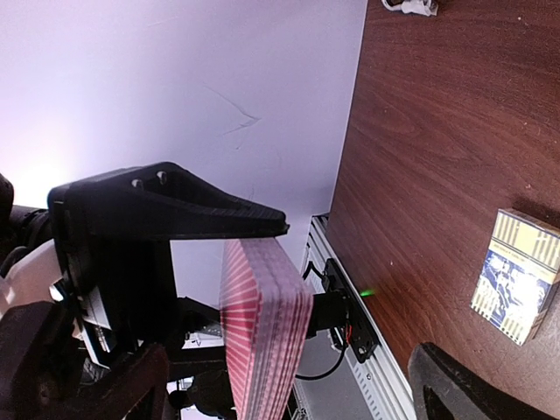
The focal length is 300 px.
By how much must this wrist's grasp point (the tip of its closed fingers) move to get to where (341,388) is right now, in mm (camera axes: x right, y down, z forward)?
(109, 296, 404)

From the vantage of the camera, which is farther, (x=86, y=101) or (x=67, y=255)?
(x=86, y=101)

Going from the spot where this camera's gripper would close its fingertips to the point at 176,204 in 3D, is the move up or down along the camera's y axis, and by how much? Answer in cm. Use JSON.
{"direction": "up", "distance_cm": 5.6}

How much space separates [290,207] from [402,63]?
1.229ft

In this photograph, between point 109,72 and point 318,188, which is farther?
point 318,188

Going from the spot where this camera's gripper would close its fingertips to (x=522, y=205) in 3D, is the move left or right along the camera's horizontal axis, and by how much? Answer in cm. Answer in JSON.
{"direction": "right", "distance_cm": 18.9}

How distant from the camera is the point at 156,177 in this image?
133 mm

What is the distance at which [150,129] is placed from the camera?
467 mm

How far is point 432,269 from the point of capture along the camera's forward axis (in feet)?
0.966

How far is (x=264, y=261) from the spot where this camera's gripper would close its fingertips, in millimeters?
38

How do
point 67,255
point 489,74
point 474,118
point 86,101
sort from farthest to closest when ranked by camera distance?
point 86,101 > point 474,118 > point 489,74 > point 67,255

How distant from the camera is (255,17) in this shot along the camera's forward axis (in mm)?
399

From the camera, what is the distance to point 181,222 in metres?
0.107

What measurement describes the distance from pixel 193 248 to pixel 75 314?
0.493 m

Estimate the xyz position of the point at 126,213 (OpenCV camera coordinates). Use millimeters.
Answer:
(-61, 2, 104)

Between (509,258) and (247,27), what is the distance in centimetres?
45.7

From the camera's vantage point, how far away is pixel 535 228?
0.515 feet

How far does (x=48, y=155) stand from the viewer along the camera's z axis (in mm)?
435

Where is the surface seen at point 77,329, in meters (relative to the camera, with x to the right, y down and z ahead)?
(-0.108, 0.063, 0.120)

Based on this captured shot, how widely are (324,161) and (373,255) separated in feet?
0.744

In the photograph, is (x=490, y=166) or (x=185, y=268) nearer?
(x=490, y=166)

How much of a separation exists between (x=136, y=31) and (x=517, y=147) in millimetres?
512

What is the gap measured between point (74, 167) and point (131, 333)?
0.479 meters

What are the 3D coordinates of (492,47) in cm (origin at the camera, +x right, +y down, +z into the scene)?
(18.4, -14.2, 19.1)

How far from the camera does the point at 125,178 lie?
11.6 centimetres

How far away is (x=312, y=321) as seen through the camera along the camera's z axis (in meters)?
0.448

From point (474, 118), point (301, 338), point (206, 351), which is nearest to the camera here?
point (301, 338)
